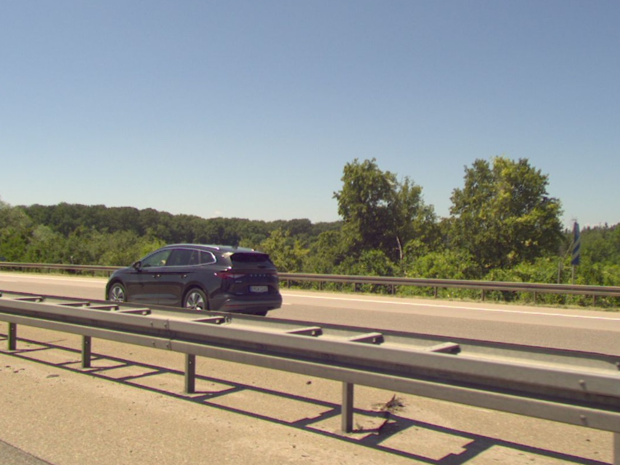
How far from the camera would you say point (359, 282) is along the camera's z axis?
34.2 ft

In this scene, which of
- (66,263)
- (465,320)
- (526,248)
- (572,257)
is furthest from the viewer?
(66,263)

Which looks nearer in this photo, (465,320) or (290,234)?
(465,320)

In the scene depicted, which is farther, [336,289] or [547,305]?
[547,305]

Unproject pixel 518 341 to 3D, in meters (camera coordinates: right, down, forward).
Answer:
(3.68, 1.87, 10.82)

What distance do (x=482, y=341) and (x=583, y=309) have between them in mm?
11107

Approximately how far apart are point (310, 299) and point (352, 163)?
2370 cm

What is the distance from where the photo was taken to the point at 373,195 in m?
32.5

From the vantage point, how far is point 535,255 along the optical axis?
91.1 ft

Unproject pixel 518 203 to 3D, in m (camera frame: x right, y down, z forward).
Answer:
(9.65, -1.30, 28.36)

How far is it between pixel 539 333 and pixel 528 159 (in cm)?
1893

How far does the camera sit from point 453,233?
29.1m

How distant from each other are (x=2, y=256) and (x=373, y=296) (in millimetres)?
51082

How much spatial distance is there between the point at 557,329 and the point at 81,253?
38862 mm

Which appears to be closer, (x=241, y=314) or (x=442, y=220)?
(x=241, y=314)

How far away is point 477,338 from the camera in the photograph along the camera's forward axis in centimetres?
1135

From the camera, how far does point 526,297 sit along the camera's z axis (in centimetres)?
2405

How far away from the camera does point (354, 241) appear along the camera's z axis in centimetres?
3249

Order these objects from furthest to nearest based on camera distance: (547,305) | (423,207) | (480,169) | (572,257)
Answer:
1. (423,207)
2. (480,169)
3. (572,257)
4. (547,305)

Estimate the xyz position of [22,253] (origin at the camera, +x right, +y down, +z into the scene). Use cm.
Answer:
(-2536, 184, 5387)

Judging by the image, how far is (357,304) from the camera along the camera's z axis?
1016cm

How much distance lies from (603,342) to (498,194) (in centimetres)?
1992

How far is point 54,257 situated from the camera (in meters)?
47.2
